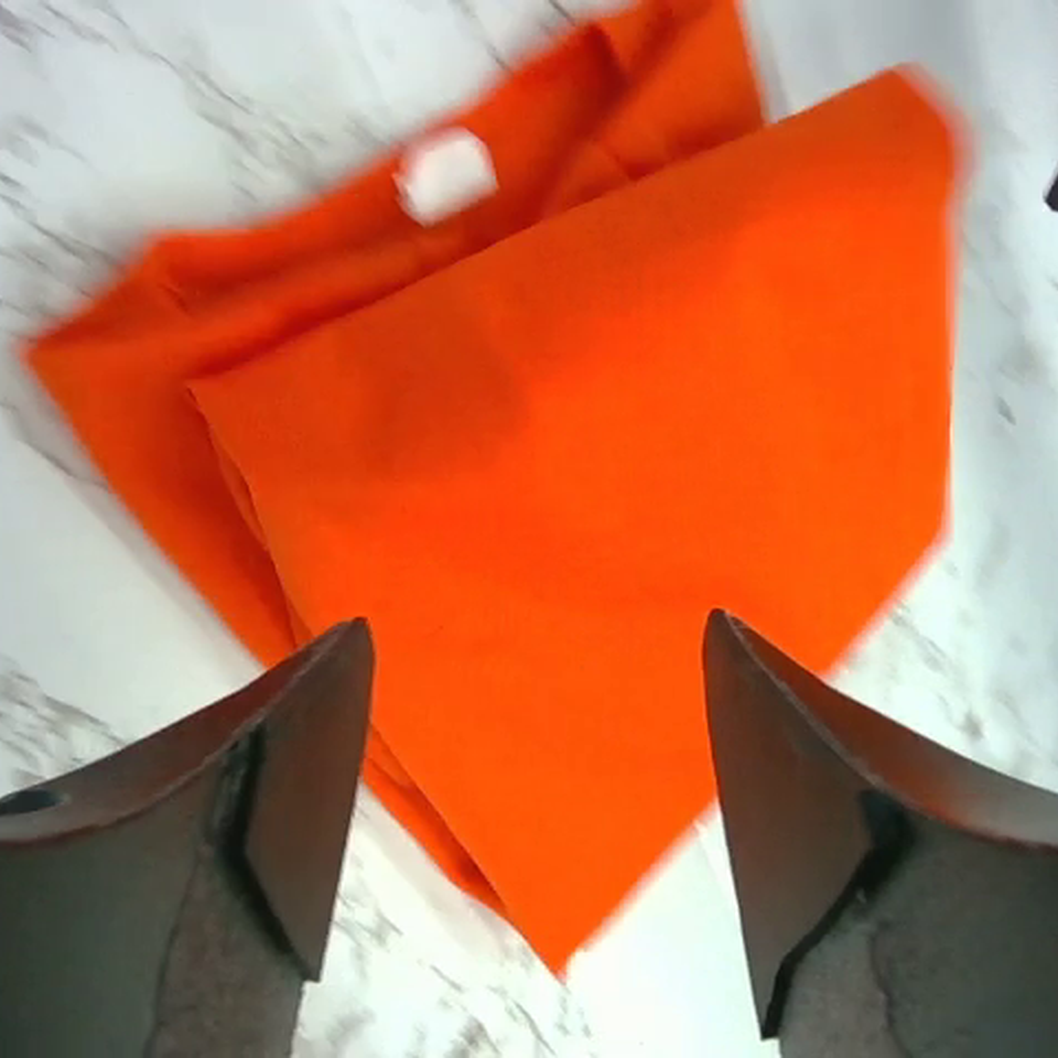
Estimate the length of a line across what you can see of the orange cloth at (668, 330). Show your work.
Physical size ≈ 20.5 cm
Endpoints: (339, 618), (928, 104)
Size in pixels = sqrt((928 - 339)^2 + (618 - 104)^2) = 782 px
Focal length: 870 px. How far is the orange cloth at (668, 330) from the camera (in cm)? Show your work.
Distance from the camera = focal length * physical size / size in pixels = 870 * 20.5 / 782 = 22.8 cm
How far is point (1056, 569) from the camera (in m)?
0.442
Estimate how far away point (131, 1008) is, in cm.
6.8
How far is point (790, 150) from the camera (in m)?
0.225
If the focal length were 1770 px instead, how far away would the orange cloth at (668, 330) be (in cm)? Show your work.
Distance from the camera = focal length * physical size / size in pixels = 1770 * 20.5 / 782 = 46.4 cm
